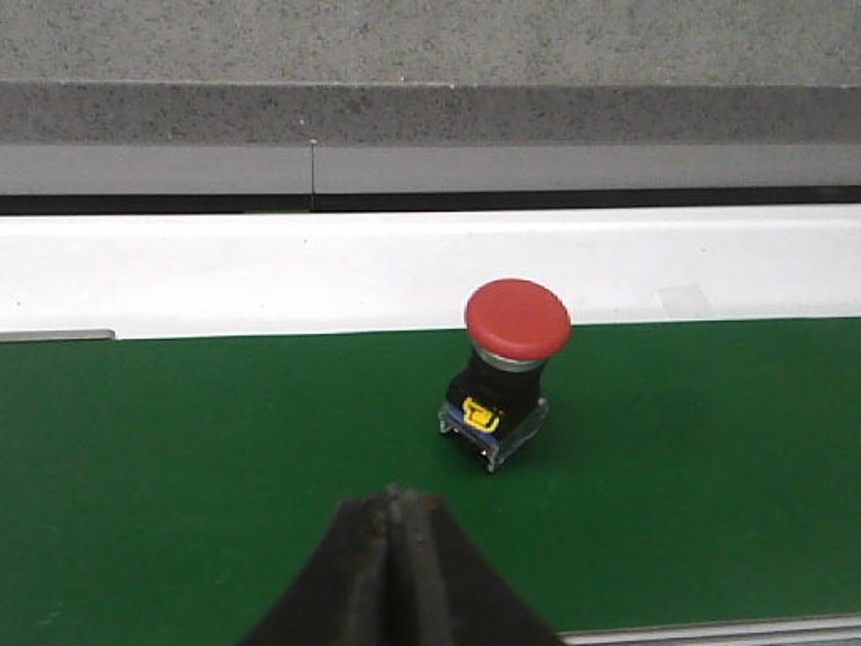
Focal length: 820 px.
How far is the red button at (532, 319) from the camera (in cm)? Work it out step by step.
Physical size ≈ 3.6 cm
Opposite edges: (466, 319), (569, 319)
Apparent size = 569 - 466 = 103 px
Depth = focal length × physical size / apparent size = 820 × 3.6 / 103 = 28.7 cm
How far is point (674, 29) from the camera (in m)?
0.527
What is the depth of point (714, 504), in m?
0.332
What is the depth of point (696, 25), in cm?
53.0
